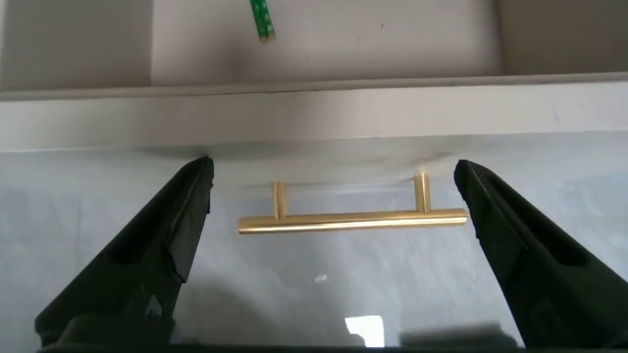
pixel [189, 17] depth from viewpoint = 271 millimetres
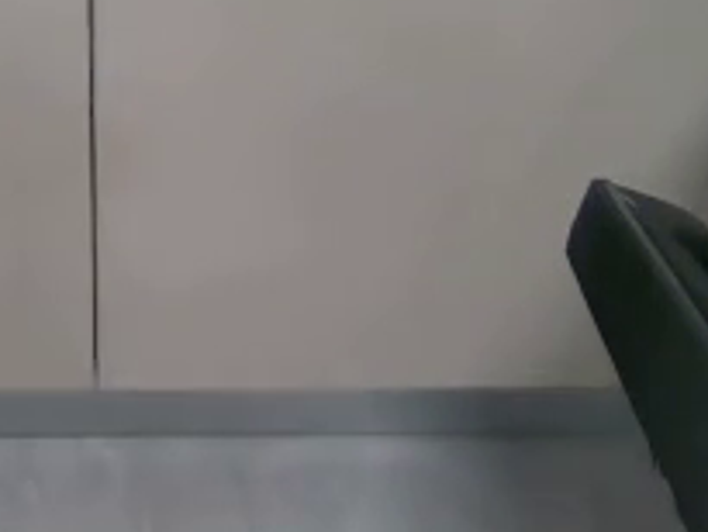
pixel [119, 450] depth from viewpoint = 964 millimetres
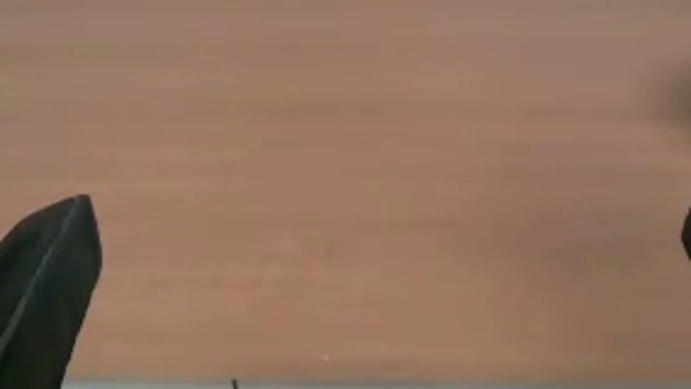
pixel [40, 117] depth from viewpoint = 602 millimetres
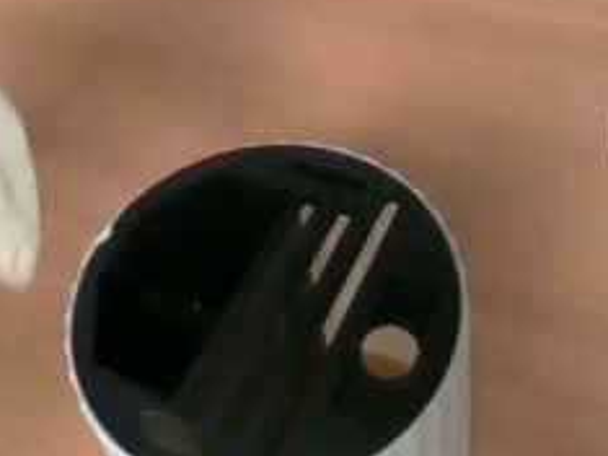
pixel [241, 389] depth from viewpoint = 306 millimetres
